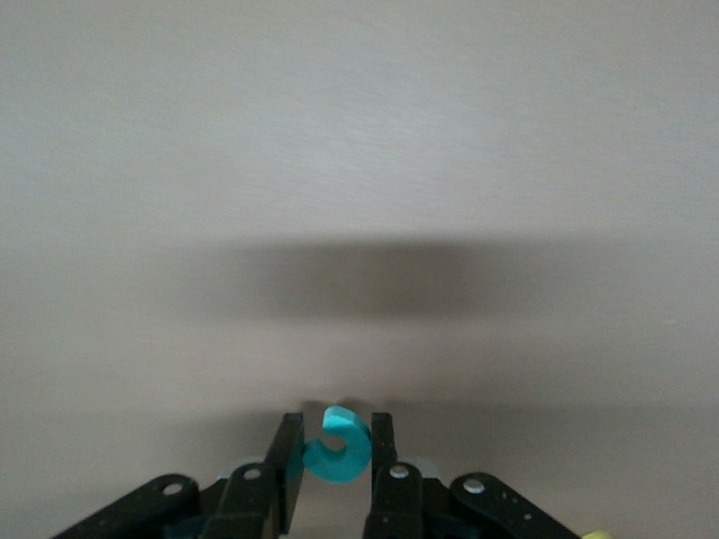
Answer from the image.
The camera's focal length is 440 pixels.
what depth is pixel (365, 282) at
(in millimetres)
About 165 millimetres.
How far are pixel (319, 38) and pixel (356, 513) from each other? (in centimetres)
About 18.5 centimetres.
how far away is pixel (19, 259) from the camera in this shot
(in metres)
About 0.170 metres.
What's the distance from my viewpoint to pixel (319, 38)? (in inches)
About 6.0 inches.
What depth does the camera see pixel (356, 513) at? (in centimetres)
About 17.9 centimetres.
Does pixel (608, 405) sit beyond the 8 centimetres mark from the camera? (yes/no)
Yes.
